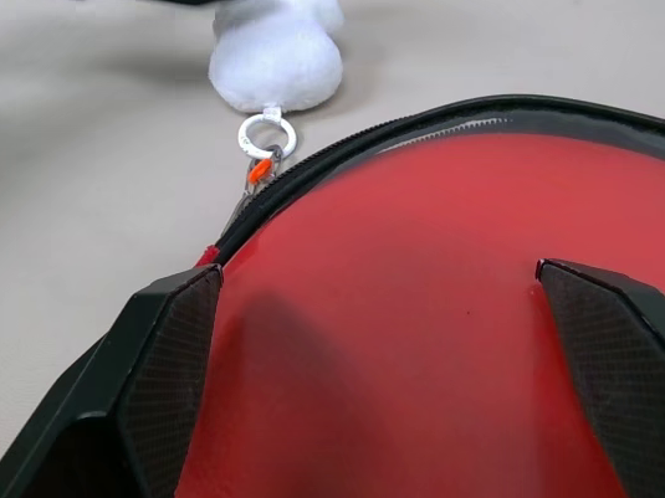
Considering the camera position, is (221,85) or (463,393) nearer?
(463,393)

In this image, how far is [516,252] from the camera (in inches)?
4.31

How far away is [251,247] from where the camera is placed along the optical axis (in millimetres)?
118

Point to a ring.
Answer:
(265, 137)

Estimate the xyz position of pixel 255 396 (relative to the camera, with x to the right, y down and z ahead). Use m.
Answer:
(-0.015, 0.028, 0.094)

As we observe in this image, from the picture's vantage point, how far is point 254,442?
0.09 meters

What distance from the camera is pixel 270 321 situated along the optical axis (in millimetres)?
105

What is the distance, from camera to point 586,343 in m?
0.08

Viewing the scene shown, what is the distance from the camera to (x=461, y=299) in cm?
10.4

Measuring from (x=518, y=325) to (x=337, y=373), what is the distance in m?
0.04

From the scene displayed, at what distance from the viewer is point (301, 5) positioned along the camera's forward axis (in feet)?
0.61

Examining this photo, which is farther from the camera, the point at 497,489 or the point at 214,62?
the point at 214,62

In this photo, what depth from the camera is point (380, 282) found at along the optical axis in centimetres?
10.8

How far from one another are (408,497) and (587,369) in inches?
1.47

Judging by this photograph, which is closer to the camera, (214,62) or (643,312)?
(643,312)

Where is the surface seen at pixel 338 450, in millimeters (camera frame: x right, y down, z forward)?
(1, 35, 86)

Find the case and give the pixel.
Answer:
(471, 314)

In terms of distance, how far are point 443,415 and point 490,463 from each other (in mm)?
11

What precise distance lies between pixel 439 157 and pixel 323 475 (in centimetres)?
8.4
